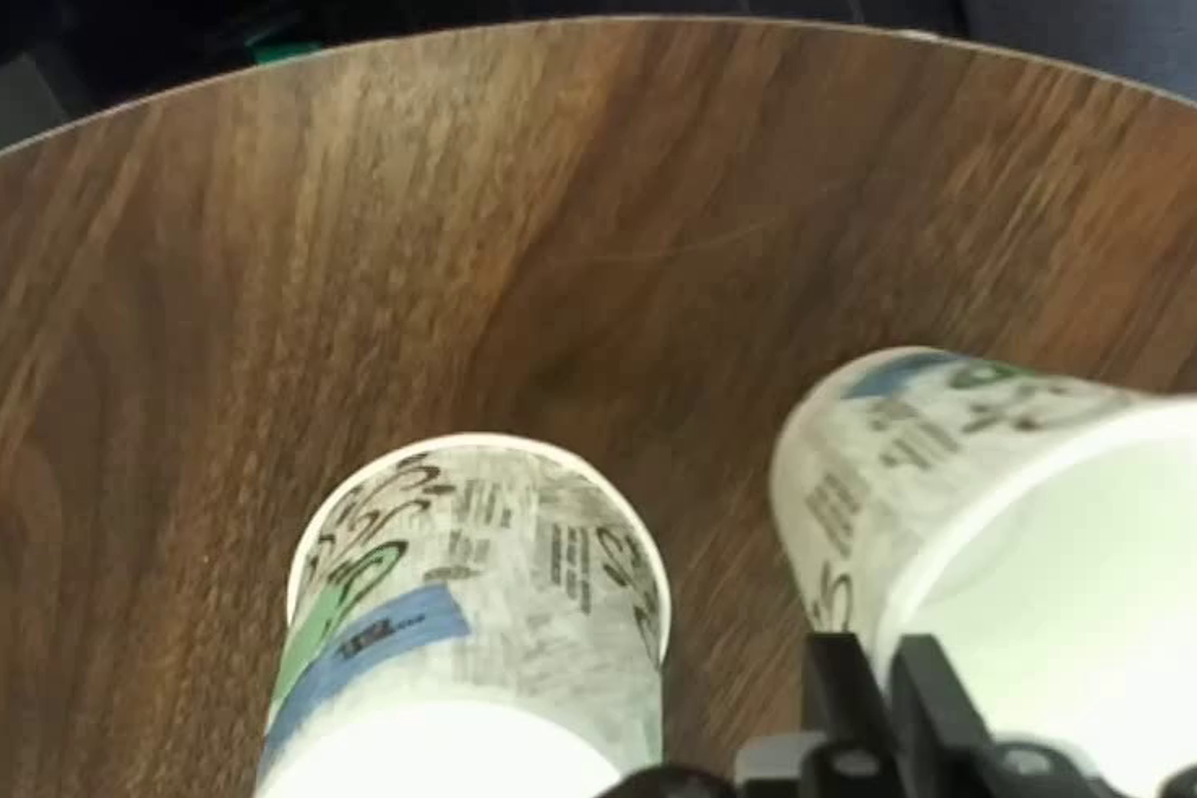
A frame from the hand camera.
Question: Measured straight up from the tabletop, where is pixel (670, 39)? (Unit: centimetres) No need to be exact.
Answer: 0 centimeters

